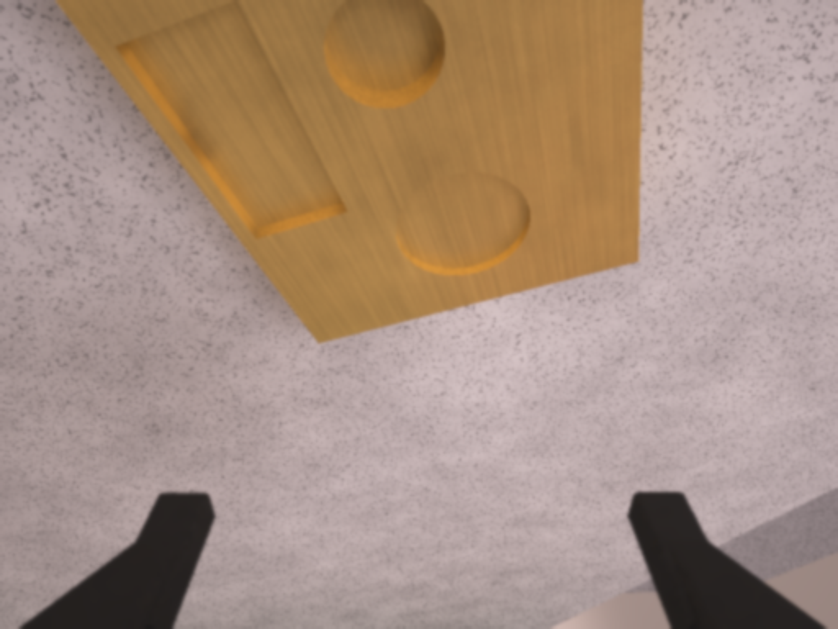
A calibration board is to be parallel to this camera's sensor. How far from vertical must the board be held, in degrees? 39°
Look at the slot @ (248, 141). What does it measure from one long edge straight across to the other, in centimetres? 3 centimetres
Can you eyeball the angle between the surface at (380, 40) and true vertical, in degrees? 90°
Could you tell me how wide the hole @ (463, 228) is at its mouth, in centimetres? 5 centimetres
